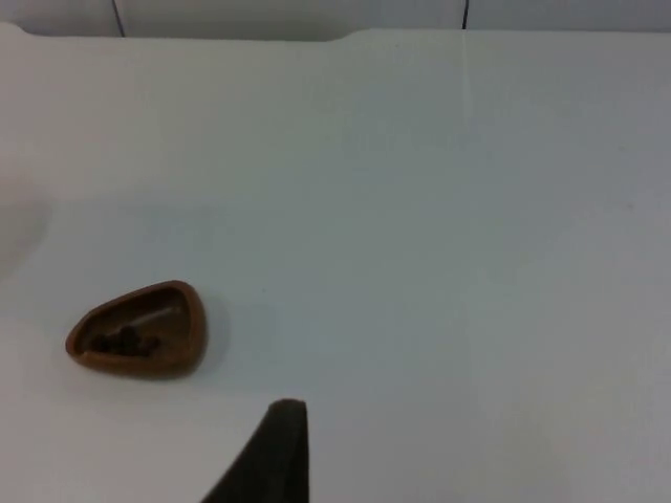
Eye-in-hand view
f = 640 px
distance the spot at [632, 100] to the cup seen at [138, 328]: 50.8cm.
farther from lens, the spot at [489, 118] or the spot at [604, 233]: The spot at [489, 118].
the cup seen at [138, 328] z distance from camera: 46.0cm.
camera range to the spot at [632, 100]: 63.0cm.
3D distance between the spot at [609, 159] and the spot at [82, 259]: 46.0cm.
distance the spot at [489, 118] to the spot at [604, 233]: 16.8cm.
